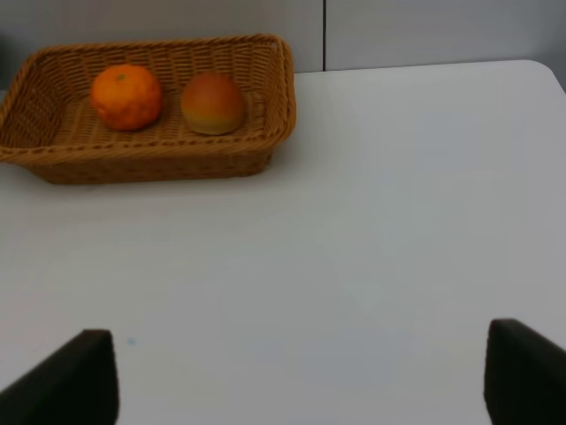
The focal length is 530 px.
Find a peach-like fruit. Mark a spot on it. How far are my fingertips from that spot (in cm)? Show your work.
Where the fingertips would meet: pixel (302, 353), depth ≈ 12.0 cm
Peach-like fruit: pixel (213, 104), depth ≈ 54.5 cm
Ahead = object depth - fingertip depth = 54.5 - 12.0 = 42.5 cm
Right of the fingertips ≈ -7.5 cm
Down from the fingertips ≈ -14.5 cm
Total distance = √(ahead² + right² + down²) = √(42.5² + (-7.5)² + (-14.5)²) = 45.5 cm
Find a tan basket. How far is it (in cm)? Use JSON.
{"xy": [151, 163], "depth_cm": 51.7}
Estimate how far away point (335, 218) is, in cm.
50.5
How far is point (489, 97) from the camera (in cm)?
61.7
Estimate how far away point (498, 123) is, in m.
0.58
